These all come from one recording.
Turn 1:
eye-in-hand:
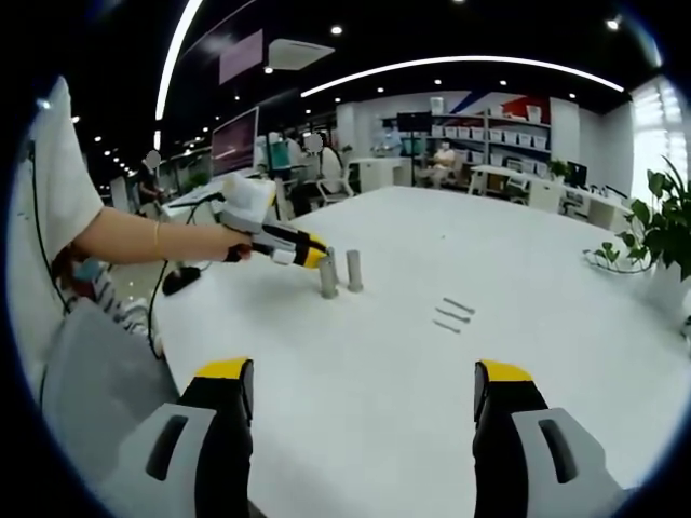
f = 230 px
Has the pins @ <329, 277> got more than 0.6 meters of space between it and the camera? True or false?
False.
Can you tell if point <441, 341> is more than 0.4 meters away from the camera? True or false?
False.
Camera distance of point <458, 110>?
Estimated at 4.17 meters.
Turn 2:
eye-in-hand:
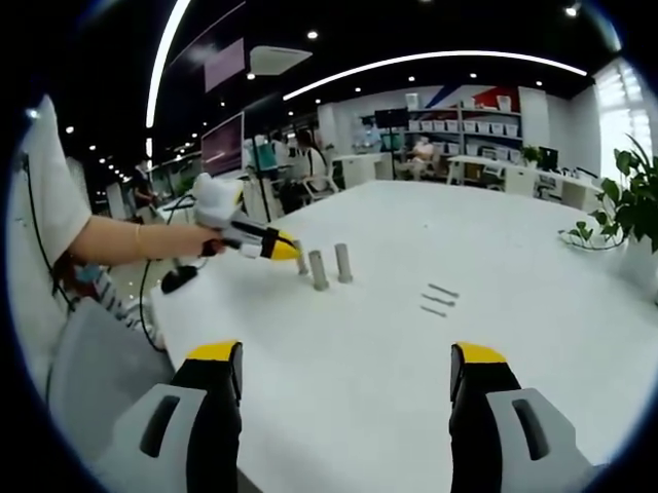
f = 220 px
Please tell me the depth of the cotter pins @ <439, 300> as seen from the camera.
0.29 meters from the camera.
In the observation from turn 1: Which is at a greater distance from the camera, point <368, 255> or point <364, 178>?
That would be point <364, 178>.
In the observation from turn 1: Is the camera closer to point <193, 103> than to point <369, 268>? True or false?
False.
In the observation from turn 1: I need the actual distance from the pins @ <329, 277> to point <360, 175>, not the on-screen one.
They're about 3.57 meters apart.
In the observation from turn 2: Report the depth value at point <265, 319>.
Approximately 0.30 meters.
